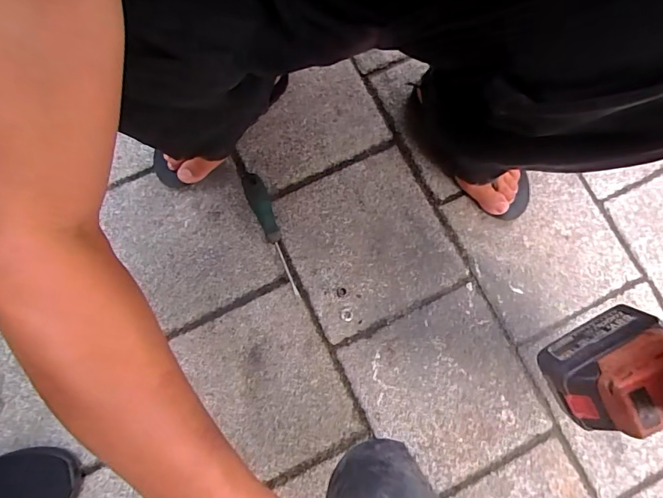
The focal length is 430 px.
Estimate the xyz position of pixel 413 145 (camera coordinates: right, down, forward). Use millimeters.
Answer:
(134, -172, 718)

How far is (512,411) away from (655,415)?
287 millimetres

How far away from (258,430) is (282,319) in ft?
0.531

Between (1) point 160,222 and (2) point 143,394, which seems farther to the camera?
(1) point 160,222

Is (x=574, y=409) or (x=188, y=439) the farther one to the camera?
(x=574, y=409)

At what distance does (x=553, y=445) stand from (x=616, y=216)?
37.9 cm

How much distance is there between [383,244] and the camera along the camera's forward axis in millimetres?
681

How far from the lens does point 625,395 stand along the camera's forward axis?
14.69 inches

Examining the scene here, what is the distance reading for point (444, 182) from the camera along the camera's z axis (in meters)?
0.707

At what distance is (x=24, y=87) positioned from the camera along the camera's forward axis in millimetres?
198

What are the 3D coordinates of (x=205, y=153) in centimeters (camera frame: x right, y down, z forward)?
(-17.8, -13.4, 59.3)

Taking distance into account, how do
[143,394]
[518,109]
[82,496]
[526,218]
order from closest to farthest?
[143,394]
[518,109]
[82,496]
[526,218]

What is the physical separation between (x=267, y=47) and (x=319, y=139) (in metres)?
0.324

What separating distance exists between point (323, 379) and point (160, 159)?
0.415 m

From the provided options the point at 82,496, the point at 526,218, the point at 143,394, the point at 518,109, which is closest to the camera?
the point at 143,394

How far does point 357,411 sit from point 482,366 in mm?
200

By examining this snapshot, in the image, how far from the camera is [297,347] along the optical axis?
0.641 metres

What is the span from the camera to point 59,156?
22.7 centimetres

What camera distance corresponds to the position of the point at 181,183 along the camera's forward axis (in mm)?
655

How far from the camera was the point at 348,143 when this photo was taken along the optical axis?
2.321 ft

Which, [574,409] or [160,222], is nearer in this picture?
[574,409]

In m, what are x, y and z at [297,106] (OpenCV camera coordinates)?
(-0.058, -0.238, 0.711)

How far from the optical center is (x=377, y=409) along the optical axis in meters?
0.633
